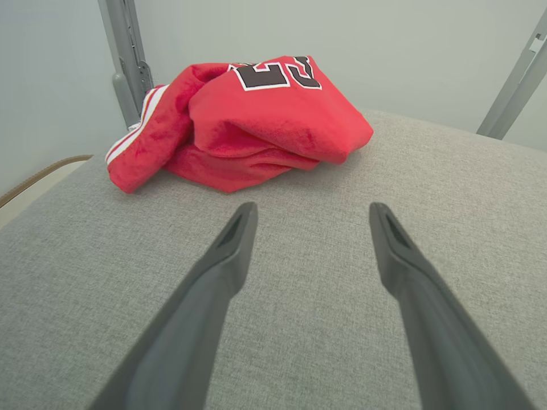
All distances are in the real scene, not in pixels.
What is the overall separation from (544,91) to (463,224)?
629 mm

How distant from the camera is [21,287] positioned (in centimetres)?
21.1

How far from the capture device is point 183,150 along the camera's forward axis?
0.264 m

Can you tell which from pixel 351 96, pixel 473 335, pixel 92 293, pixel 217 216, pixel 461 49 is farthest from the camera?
pixel 351 96

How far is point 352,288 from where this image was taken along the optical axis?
0.208 meters

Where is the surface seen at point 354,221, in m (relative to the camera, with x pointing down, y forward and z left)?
(0.015, 0.251, -0.075)

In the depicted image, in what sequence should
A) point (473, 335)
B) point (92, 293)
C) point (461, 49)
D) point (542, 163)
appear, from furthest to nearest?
point (461, 49) → point (542, 163) → point (92, 293) → point (473, 335)

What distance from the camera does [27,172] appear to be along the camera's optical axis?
589 mm

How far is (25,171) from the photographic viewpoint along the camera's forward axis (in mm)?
583

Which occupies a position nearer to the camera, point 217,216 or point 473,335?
point 473,335

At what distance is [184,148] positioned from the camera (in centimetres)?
26.3

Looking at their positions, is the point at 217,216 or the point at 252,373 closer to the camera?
the point at 252,373

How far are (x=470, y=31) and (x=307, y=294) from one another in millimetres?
699

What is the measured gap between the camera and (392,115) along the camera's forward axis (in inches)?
16.87

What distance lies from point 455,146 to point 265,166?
0.292 m

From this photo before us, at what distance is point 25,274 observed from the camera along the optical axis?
21.8 cm

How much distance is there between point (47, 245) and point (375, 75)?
716mm

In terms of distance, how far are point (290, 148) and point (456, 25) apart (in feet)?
2.000

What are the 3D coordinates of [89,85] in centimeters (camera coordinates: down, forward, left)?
(-28.0, 67.7, 42.6)

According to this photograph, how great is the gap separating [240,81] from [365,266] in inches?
7.32

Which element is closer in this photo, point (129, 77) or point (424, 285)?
point (424, 285)

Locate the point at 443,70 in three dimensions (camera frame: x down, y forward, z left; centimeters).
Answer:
(-32.5, 61.5, -40.7)

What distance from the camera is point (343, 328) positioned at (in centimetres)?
19.1
